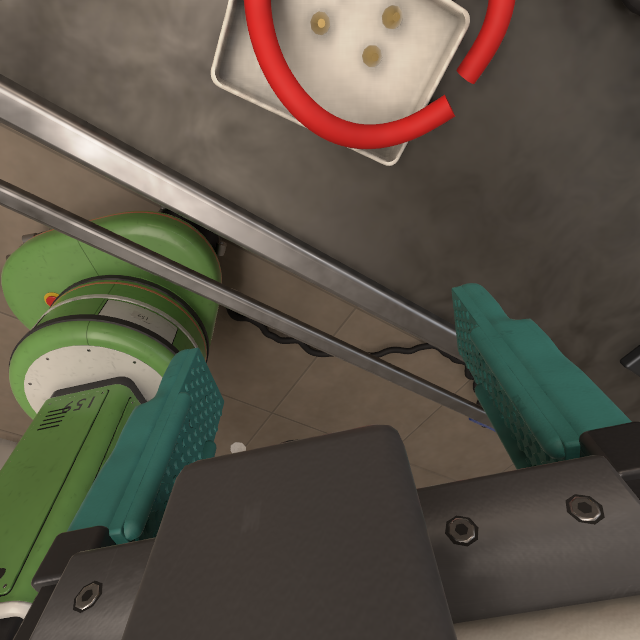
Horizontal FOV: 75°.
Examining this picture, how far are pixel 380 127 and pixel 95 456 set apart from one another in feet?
2.289

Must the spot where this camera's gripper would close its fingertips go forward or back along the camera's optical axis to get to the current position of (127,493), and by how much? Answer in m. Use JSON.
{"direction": "back", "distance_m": 0.058}

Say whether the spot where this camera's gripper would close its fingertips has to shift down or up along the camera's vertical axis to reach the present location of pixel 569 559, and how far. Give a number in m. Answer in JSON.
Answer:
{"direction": "down", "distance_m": 0.021}

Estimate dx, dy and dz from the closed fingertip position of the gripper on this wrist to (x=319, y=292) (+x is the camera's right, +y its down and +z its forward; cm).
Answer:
(-0.5, -10.2, 121.9)

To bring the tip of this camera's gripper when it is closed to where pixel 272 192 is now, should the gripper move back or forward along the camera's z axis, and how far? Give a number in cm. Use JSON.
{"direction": "forward", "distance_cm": 26.6}

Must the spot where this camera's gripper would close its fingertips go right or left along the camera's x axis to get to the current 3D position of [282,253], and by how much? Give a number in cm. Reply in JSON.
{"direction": "left", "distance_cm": 4.4}

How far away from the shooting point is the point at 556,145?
41.5 centimetres

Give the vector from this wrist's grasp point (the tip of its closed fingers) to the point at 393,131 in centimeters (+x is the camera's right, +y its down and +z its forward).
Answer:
(6.0, -17.4, 19.9)

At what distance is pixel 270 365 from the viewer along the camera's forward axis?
1.547 metres

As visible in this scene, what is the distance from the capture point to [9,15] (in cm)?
32.9

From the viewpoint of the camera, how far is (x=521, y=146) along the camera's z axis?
0.414 m

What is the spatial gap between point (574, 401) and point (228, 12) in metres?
0.364

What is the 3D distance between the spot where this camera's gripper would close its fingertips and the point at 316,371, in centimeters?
143.4

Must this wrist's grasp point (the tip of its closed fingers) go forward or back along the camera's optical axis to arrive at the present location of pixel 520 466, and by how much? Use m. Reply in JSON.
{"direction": "back", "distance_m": 0.052}

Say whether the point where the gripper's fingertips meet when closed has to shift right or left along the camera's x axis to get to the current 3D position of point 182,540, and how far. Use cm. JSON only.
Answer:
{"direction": "left", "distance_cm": 1.9}

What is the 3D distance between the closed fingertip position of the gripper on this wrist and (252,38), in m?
0.273

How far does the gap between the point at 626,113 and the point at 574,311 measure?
9.31 inches

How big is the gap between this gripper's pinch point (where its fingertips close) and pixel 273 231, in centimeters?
29.7

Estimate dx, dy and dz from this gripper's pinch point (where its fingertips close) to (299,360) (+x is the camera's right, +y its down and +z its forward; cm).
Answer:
(-8.0, 14.0, 138.4)

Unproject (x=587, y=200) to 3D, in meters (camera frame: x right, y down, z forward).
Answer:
(0.292, -0.131, 0.451)
